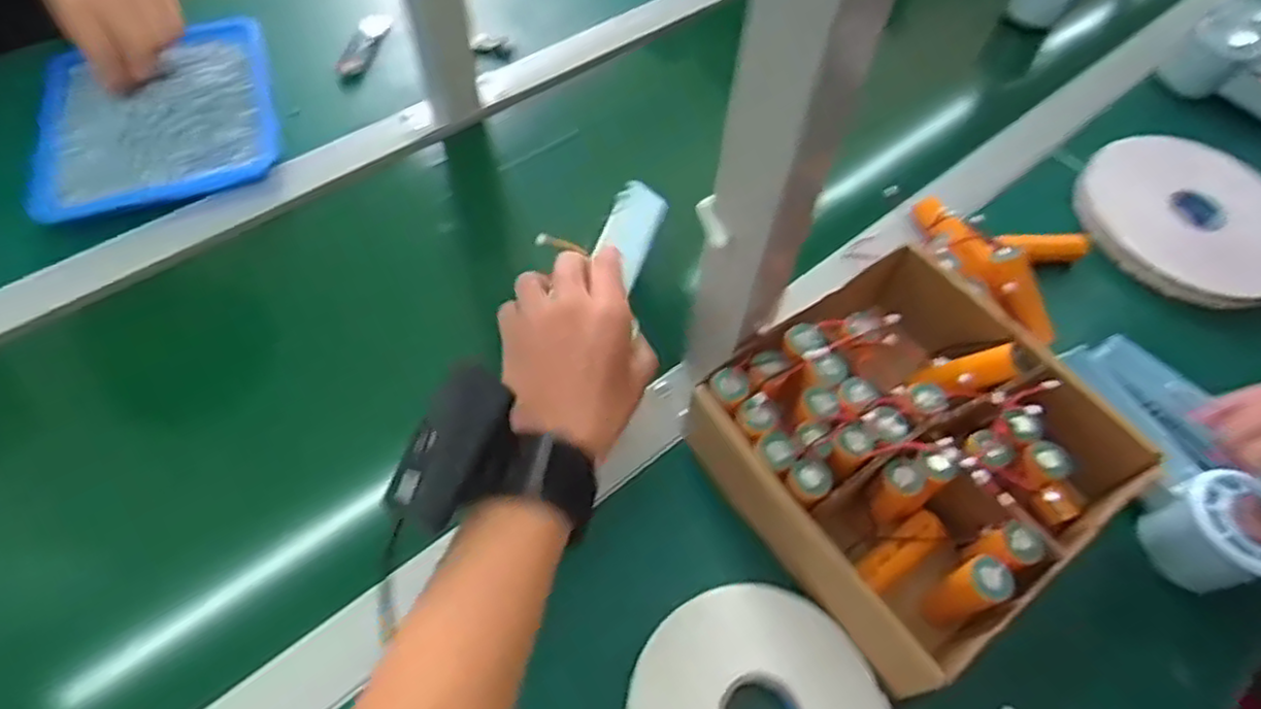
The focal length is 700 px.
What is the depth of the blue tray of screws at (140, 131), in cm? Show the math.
Opposite edges: (31, 162), (276, 114)
True size ≈ 21.2 cm
Size in pixels = sqrt((276 - 31)^2 + (162 - 114)^2) = 250 px
Depth = focal length * true size / size in pixels = 700 * 21.2 / 250 = 59.4 cm
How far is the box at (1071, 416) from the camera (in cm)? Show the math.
Opposite edges: (789, 319), (1051, 581)
True size ≈ 21.6 cm
Size in pixels = sqrt((1051 - 789)^2 + (581 - 319)^2) = 371 px
Depth = focal length * true size / size in pixels = 700 * 21.6 / 371 = 40.8 cm
